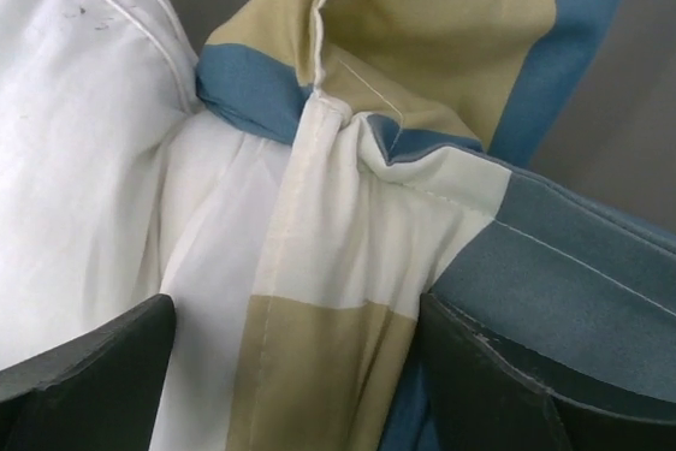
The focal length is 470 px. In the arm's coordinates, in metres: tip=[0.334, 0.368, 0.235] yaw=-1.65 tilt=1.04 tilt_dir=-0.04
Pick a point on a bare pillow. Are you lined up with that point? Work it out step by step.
Bare pillow: at (30, 128)
Spot straight below the gripper: (294, 303)
Gap right in the image ≈ -0.083 m
Gap up in the image ≈ 0.054 m
Image right, in the arm's axes = (cos(yaw), sin(yaw)) = (cos(-1.65), sin(-1.65)) = (-0.079, -0.997)
Image up, in the arm's axes = (-sin(yaw), cos(yaw)) = (0.997, -0.079)
Move = gap right · image right + gap up · image up = -0.083 · (-0.079, -0.997) + 0.054 · (0.997, -0.079) = (0.060, 0.078) m
Goal = tip + move = (0.334, 0.368) + (0.060, 0.078) = (0.394, 0.446) m
Length of the move = √(0.060² + 0.078²) = 0.098 m
Lined up (within 0.02 m)? 0.098 ≥ 0.02, so no
